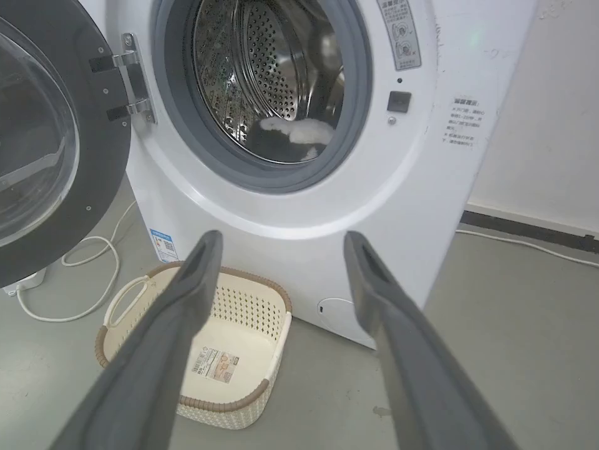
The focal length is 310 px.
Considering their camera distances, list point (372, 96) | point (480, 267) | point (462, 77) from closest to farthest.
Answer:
point (462, 77)
point (372, 96)
point (480, 267)

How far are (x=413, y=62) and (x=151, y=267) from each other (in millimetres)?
753

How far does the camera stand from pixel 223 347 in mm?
613

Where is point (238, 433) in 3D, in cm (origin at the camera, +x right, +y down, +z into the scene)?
(-10.4, 35.0, 50.1)

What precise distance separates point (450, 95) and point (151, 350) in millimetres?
340

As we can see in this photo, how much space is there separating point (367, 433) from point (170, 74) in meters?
0.663

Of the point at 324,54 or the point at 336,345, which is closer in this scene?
the point at 336,345

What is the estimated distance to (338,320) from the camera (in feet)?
1.924

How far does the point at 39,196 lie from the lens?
40.1cm

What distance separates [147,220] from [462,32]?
65.7cm

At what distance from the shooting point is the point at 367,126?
0.378m

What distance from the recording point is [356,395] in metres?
0.560

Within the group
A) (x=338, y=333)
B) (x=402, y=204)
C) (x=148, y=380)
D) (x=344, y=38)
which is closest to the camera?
(x=148, y=380)

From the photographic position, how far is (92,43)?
395 mm

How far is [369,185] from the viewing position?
0.420 m

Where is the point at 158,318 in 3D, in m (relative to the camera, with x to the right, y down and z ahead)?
(-0.034, 0.022, 0.070)

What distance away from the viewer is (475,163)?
1.091 ft

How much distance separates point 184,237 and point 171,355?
0.626 m

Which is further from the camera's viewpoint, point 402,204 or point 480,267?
point 480,267

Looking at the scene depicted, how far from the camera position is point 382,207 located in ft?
1.340

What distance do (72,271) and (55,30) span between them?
65.2cm

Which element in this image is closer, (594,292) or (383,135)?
(383,135)

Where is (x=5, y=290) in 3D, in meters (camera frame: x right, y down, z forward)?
(-0.748, 0.168, 0.695)
